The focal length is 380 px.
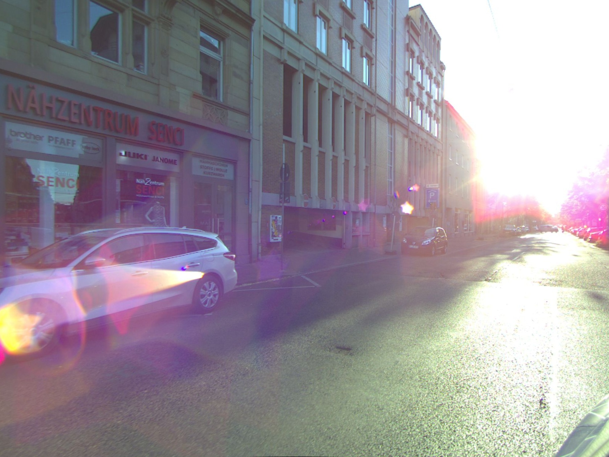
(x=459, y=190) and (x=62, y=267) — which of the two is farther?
(x=459, y=190)

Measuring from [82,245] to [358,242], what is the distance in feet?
59.7

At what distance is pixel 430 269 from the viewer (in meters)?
12.7

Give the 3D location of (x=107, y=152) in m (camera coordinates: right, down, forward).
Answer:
(-4.99, -1.86, 9.46)

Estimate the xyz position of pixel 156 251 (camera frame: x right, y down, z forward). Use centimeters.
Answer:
(-228, 35, 578)

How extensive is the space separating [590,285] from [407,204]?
1969 centimetres

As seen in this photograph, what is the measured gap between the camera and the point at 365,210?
75.8ft

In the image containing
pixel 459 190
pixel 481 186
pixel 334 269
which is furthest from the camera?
pixel 481 186

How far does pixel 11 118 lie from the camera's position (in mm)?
7782

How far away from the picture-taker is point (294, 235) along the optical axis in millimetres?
23384

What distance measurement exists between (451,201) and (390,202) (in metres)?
17.2

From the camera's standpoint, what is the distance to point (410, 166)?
97.4 ft

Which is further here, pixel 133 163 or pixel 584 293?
pixel 133 163

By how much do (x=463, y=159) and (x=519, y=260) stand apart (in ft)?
108

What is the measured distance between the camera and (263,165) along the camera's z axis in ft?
48.0

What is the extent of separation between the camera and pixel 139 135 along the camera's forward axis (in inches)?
398

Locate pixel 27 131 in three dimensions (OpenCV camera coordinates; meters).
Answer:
(-6.06, -2.03, 8.13)

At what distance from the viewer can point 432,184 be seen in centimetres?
3166

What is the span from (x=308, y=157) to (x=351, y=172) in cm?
404

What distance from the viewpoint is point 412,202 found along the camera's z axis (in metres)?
29.9

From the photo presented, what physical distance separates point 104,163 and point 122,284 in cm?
550

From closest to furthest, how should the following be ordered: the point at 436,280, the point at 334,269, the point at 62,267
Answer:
the point at 62,267 < the point at 436,280 < the point at 334,269

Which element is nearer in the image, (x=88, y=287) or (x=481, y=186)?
(x=88, y=287)
